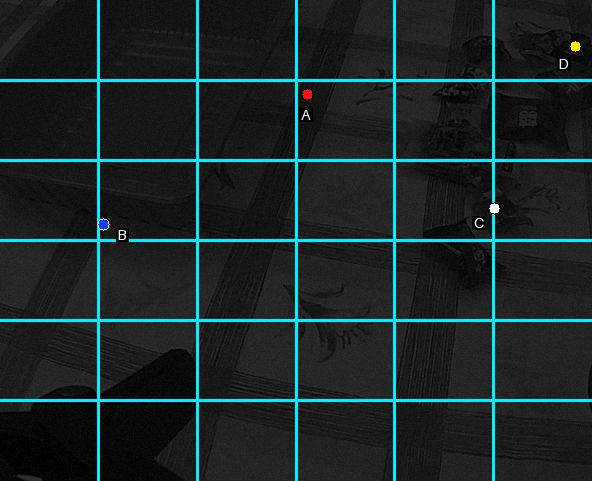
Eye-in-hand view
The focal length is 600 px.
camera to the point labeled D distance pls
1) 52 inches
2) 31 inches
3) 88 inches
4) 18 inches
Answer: 4
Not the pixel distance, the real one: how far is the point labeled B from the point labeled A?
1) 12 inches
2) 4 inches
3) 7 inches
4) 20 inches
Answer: 3
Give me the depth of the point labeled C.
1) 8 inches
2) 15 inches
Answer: 2
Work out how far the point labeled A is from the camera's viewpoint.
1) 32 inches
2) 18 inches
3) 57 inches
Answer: 2
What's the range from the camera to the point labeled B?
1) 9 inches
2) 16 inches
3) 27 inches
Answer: 2
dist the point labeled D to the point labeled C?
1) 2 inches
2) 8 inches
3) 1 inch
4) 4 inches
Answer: 2
